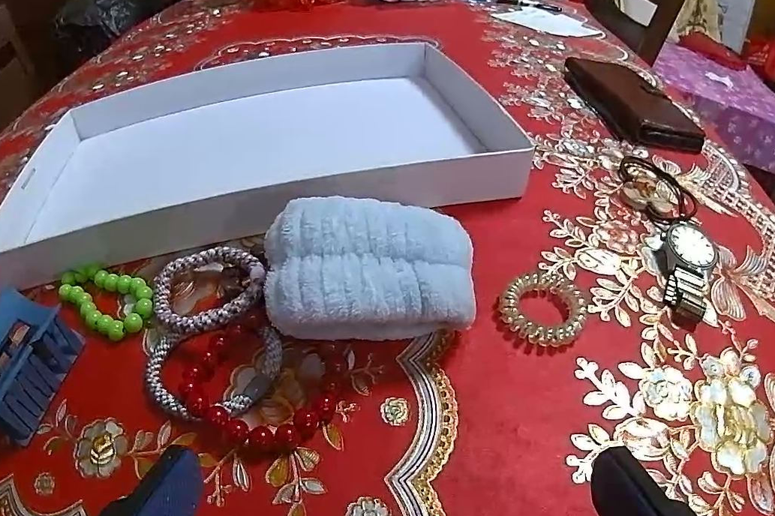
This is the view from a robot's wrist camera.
How about the pale blue scrunchie @ x=371, y=278, does it exceed 0.035 m across? Return a boolean.
True
For my depth test, please say which of the pale blue scrunchie @ x=371, y=278 and the wristwatch @ x=690, y=256 is the farther object.
The wristwatch
Can you measure the brown wallet @ x=634, y=102 to the pale blue scrunchie @ x=371, y=278? A rough figure will do.
0.34 m
what length is the pale blue scrunchie @ x=371, y=278
A rough figure will do.
0.08 m
Need depth of the brown wallet @ x=634, y=102 from the camera. A rough figure will do.
0.34 m
